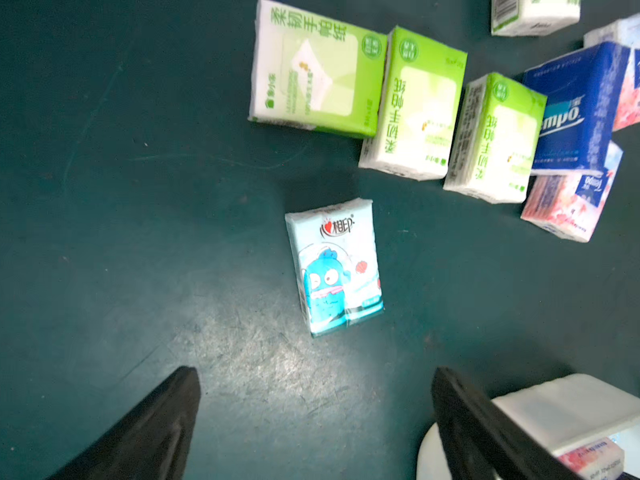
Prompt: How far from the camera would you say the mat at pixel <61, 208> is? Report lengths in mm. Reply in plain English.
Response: About 144 mm.

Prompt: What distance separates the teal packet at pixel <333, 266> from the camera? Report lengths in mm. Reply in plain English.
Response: About 161 mm.

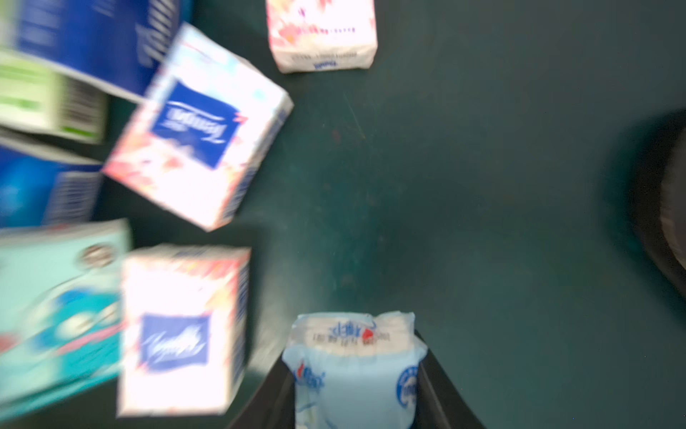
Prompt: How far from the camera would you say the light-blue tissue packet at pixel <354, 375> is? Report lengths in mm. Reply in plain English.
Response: About 66 mm.

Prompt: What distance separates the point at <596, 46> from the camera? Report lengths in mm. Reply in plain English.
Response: About 180 mm.

